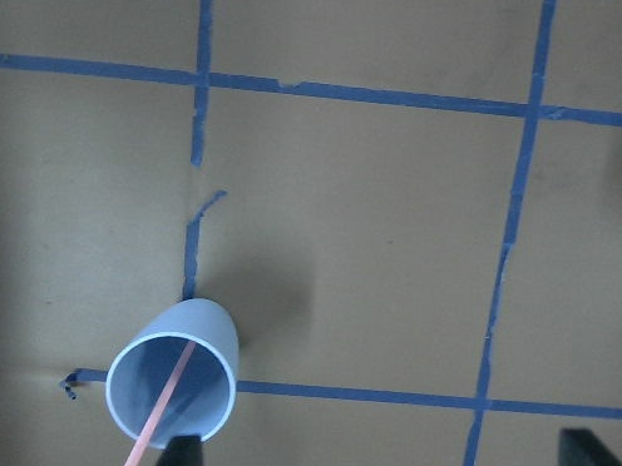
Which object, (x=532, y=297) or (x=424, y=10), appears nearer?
(x=424, y=10)

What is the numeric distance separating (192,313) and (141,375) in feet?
0.188

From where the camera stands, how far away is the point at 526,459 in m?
0.490

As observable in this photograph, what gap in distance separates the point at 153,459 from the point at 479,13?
437mm

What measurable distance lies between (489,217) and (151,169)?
0.261m

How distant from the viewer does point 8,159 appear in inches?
17.35

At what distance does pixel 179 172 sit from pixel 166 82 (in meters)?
0.066

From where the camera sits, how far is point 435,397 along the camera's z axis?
479 millimetres

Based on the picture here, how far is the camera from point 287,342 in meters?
0.469

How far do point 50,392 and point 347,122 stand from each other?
0.321 meters

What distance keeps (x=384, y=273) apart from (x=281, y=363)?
0.111 m

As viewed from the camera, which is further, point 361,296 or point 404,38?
point 361,296

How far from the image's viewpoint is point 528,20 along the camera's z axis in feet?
1.374

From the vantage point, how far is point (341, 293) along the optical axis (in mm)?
461

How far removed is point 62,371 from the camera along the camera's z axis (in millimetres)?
474

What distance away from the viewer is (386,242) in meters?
0.452

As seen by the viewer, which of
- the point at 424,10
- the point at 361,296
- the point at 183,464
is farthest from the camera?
the point at 361,296

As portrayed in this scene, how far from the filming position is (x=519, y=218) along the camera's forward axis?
1.471ft

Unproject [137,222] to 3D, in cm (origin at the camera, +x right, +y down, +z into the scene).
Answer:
(-13.2, -0.8, 45.0)

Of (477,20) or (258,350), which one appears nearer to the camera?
(477,20)

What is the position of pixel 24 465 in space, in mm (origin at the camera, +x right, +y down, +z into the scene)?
(-237, 193, 491)

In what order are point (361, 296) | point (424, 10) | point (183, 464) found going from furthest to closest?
point (361, 296) → point (424, 10) → point (183, 464)

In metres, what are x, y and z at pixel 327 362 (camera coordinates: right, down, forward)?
(0.014, 0.105, 0.473)
